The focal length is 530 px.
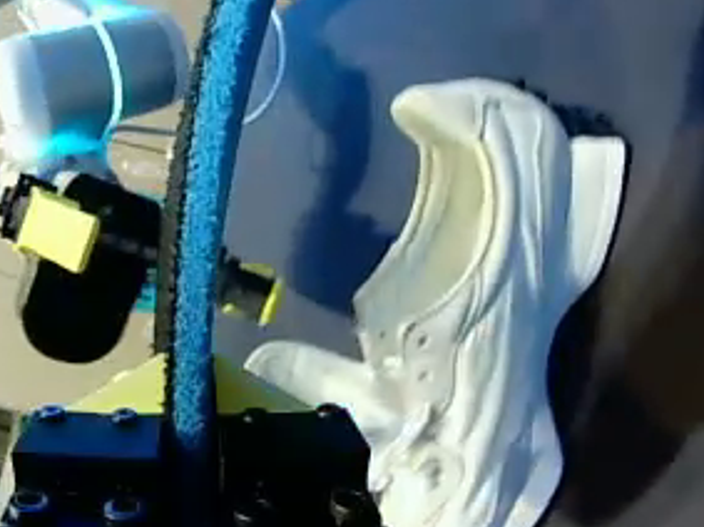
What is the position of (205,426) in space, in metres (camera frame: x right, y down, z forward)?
(-0.023, 0.029, 0.085)

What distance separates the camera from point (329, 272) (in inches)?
22.10

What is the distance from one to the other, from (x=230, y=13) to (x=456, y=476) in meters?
0.238

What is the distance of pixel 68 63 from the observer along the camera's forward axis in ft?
1.130

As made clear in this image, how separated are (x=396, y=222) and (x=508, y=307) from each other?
0.773 feet

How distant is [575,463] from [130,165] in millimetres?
2145

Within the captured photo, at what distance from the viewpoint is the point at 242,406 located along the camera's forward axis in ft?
0.307

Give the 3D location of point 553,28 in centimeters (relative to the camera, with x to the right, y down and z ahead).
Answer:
(14.3, -14.2, 30.7)

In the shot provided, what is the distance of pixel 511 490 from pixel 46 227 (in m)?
0.254

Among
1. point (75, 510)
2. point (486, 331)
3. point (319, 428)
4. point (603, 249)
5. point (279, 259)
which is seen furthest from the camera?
point (279, 259)

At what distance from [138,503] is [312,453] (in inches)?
1.11

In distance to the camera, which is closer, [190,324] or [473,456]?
[190,324]

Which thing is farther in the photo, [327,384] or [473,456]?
[327,384]

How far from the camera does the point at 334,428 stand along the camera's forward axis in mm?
90

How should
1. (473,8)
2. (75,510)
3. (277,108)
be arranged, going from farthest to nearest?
1. (277,108)
2. (473,8)
3. (75,510)

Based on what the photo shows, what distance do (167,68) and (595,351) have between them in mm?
391

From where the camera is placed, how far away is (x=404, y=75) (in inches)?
18.69

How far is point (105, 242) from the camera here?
264 millimetres

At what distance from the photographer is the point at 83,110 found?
1.194ft

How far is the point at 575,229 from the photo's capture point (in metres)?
0.256

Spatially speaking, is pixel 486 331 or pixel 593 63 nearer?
pixel 486 331

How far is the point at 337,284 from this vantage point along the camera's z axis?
21.31 inches

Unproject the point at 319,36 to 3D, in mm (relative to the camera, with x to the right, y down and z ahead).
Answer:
(-35, -311, 679)
